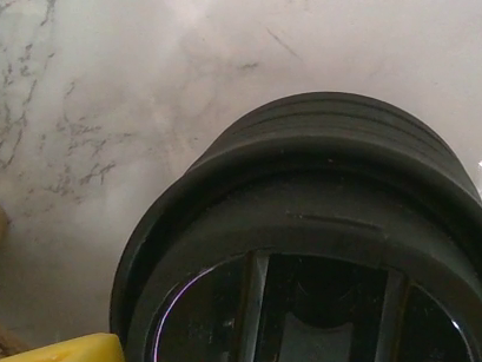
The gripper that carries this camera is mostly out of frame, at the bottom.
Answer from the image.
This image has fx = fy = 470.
sideways move to the black lid at [319, 284]: Right by 0.002 meters
depth reading for the black lid at [319, 284]: 0.082 meters
Cam view up-or-down from the gripper axis for the black lid at [319, 284]: Up
